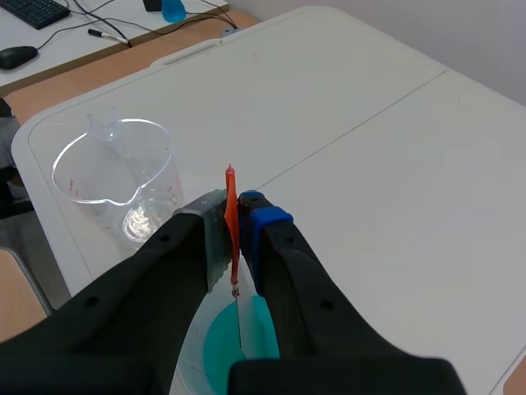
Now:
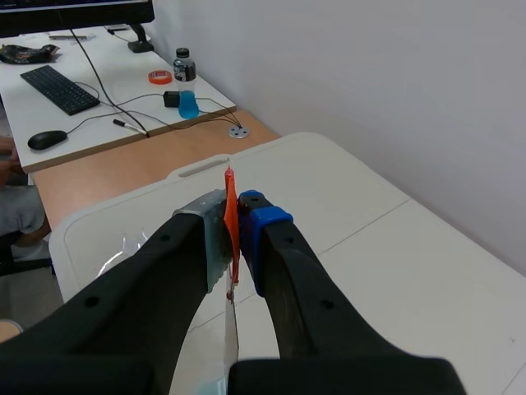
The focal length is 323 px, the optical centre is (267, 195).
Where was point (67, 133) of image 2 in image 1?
[38, 49]
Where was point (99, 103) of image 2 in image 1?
[69, 12]
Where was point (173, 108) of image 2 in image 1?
[155, 12]
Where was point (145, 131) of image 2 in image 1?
[126, 39]
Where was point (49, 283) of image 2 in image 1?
hidden
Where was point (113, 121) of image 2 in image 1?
[88, 31]
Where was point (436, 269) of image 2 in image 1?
[483, 145]
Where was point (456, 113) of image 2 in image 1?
out of view
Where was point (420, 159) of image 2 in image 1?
[455, 27]
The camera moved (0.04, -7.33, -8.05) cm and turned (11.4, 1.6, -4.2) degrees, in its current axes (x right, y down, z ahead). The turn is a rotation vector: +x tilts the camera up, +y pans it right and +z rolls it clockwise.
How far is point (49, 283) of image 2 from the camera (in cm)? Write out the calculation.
In image 1: hidden, so can't triangulate
Estimated depth ≈ 145.7 cm
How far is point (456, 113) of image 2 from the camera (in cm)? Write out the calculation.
In image 1: out of view, so can't triangulate
Estimated depth ≈ 57.9 cm
